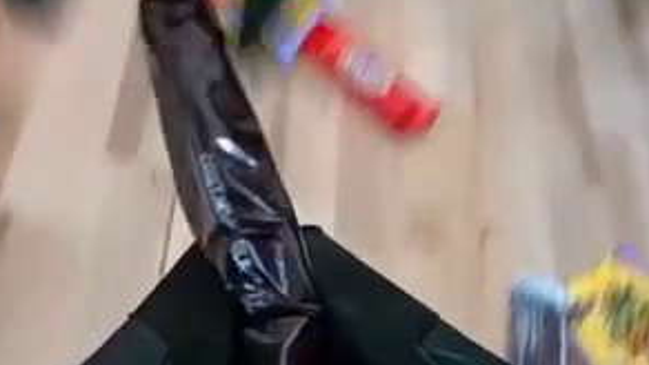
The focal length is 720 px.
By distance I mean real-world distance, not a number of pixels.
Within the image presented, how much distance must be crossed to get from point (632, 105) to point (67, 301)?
411mm

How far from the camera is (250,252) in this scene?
8.6 cm

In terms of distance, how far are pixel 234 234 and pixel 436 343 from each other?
0.091ft

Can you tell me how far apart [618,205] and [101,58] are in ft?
1.095

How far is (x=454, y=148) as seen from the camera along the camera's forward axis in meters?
0.462

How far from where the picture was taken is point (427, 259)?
0.416 m

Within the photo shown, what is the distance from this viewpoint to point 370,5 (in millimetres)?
496

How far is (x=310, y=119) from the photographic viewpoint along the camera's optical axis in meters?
0.431

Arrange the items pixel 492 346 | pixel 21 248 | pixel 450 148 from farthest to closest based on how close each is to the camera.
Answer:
pixel 450 148
pixel 492 346
pixel 21 248

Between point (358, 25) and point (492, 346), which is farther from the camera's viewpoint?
point (358, 25)

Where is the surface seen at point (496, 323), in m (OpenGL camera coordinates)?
(0.089, -0.075, -0.413)

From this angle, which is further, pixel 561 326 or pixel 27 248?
pixel 561 326

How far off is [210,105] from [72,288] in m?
0.263

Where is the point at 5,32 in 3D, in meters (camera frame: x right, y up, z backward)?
(-0.180, 0.084, -0.379)

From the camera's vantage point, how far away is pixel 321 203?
0.407 metres

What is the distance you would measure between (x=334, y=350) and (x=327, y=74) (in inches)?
15.14

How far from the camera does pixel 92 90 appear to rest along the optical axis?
384 mm

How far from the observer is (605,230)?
1.559ft

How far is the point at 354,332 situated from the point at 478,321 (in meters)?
0.349

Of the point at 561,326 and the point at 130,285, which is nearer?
the point at 130,285

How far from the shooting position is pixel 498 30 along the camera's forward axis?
0.532 meters

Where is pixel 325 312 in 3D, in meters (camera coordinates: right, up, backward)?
(0.000, -0.014, -0.080)

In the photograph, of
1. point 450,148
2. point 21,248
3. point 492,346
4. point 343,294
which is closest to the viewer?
point 343,294
